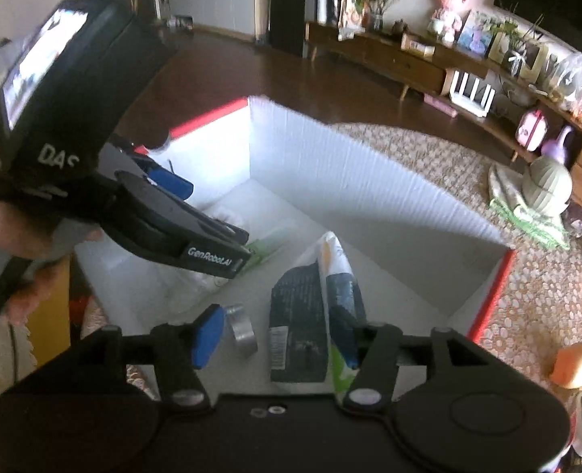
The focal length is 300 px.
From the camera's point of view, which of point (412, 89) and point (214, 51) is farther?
point (214, 51)

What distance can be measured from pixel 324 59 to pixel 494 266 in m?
2.404

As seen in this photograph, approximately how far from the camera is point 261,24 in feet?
7.596

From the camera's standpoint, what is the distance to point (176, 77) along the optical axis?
6.352 feet

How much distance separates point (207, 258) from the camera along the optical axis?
137 millimetres

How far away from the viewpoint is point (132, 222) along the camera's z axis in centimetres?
10.6

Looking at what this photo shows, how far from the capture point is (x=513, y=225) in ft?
1.109

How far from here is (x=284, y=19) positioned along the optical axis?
79.16 inches

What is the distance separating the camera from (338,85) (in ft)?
5.901

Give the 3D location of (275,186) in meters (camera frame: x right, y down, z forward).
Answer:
(-0.017, -0.056, 0.334)

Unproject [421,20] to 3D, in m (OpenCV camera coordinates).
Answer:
(0.872, -1.410, 1.453)

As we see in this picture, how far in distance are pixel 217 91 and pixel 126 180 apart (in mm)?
1878

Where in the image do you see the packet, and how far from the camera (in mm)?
(312, 308), 206 mm

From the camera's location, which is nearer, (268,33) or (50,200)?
(50,200)

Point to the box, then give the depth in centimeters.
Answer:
[365,191], 24.8 centimeters

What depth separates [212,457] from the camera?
3.9 cm

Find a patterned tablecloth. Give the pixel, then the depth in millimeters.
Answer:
(526, 288), 272 millimeters

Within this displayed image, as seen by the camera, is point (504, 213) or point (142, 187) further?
point (504, 213)

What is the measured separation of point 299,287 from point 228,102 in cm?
165.5

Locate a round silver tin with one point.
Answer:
(242, 330)

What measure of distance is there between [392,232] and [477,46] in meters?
1.819
